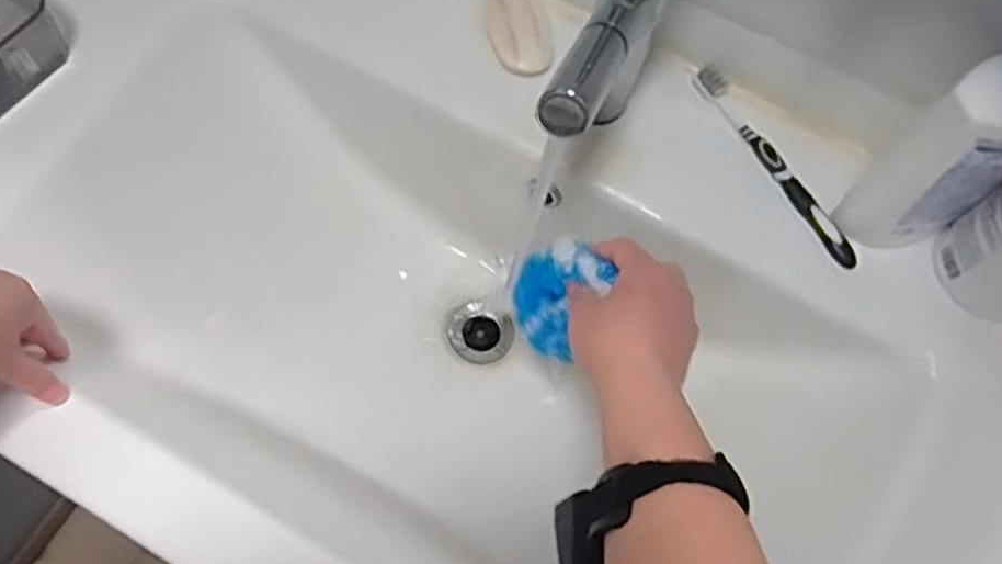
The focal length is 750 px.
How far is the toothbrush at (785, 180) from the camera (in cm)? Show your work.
Opposite edges: (699, 69), (854, 270)
Actual span parallel to the image plane ~ 18.6 cm
Apparent span = sqrt((854 - 699)**2 + (270 - 69)**2) = 254 px
Depth = focal length * actual span / apparent span = 750 * 18.6 / 254 = 54.9 cm
